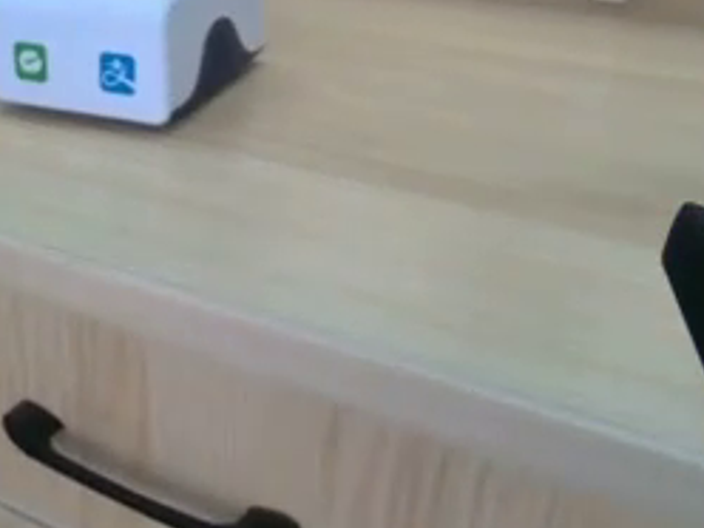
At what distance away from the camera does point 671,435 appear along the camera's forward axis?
0.254 metres

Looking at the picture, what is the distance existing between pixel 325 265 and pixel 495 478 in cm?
9.1

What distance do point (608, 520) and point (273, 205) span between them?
16.3 cm

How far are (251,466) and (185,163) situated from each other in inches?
5.27

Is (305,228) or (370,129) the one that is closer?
(305,228)

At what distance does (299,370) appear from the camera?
289 millimetres

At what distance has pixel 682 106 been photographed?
44.9cm

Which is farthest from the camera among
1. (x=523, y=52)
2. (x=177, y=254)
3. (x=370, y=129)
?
(x=523, y=52)

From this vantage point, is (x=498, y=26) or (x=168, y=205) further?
(x=498, y=26)

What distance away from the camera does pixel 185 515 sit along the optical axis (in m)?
0.329

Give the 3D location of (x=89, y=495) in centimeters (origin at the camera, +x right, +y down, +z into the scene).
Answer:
(-10.9, 9.6, 37.7)

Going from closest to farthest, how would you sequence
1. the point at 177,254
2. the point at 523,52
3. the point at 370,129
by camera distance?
the point at 177,254 → the point at 370,129 → the point at 523,52

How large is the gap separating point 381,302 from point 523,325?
0.044 meters

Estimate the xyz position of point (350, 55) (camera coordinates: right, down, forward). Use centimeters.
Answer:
(-0.2, -11.1, 50.4)

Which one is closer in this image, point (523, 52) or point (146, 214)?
point (146, 214)

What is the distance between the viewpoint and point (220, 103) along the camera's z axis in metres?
0.441

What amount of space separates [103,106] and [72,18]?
0.040 m

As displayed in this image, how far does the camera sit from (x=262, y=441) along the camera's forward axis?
0.313 m

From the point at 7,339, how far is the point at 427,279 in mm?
166

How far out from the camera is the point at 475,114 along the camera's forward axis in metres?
0.436

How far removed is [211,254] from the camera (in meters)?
0.326

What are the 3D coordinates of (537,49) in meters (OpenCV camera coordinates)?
(0.097, -0.114, 0.516)

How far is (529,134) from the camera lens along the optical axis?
41.8cm
